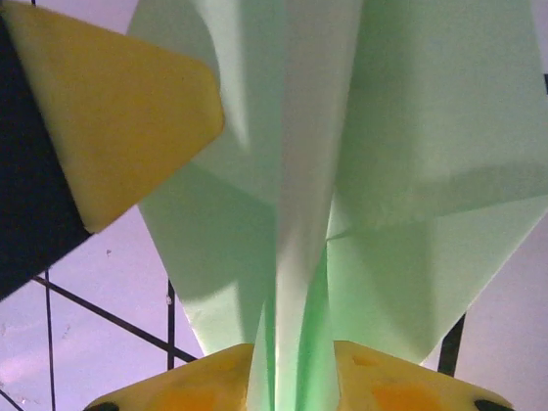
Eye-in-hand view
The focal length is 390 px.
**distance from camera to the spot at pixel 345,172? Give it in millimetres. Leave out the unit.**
97

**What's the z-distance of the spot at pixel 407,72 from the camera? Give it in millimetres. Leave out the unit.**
87

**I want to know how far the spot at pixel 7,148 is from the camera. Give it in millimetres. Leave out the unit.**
56

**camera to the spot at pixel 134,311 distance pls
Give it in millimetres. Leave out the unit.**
165

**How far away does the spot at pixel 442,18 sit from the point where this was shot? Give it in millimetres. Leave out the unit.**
82

